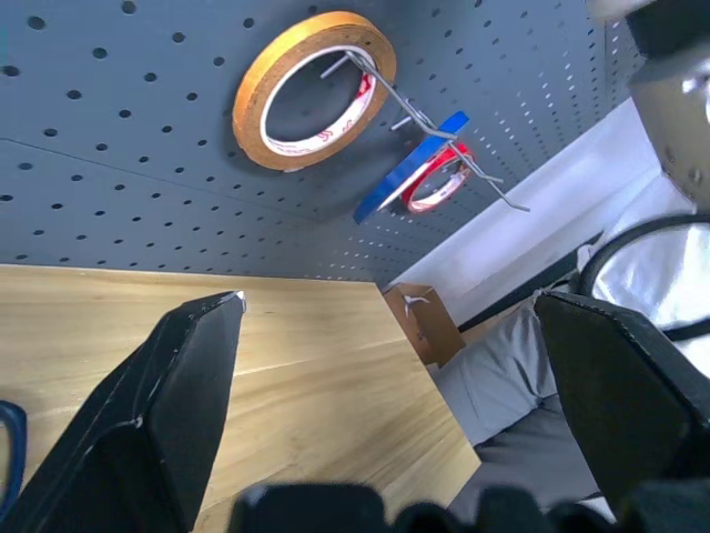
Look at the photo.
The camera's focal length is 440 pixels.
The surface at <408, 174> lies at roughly 36.2 cm from the camera.
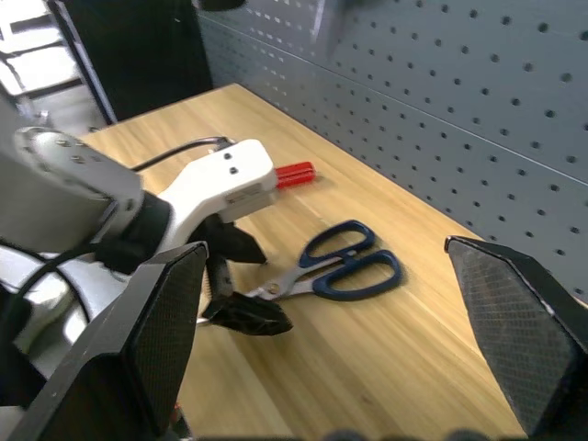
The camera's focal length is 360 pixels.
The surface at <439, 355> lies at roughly 26.1 cm from the camera.
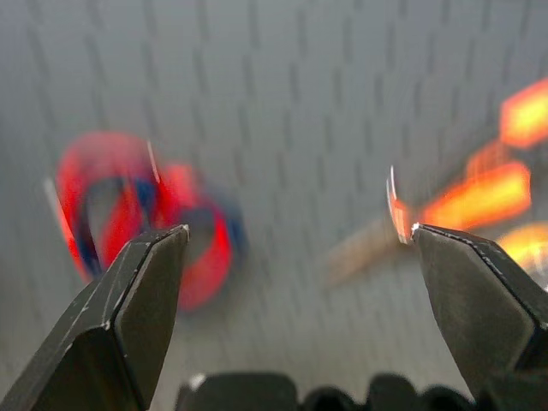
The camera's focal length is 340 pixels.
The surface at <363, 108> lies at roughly 18.5 cm from the camera.
